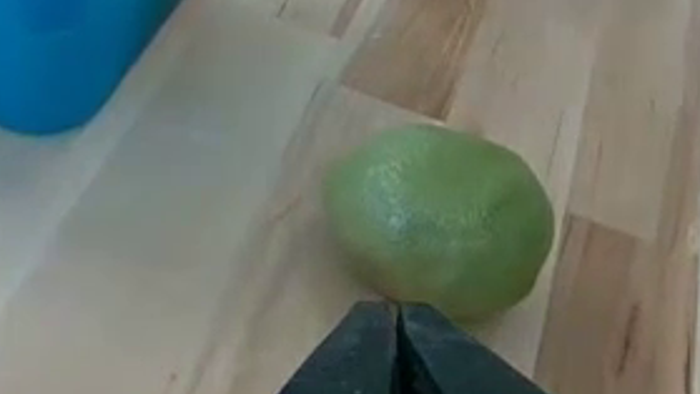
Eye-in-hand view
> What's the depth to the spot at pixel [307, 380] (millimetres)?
Close to 80 millimetres.
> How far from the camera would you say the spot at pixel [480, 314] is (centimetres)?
I'd say 20.9 centimetres.
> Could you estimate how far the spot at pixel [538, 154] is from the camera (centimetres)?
Maybe 27.0 centimetres.
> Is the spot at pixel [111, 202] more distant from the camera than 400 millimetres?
no
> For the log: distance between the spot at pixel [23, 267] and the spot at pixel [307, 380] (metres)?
approx 0.155 metres
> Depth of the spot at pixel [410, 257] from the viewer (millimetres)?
Maybe 200 millimetres.
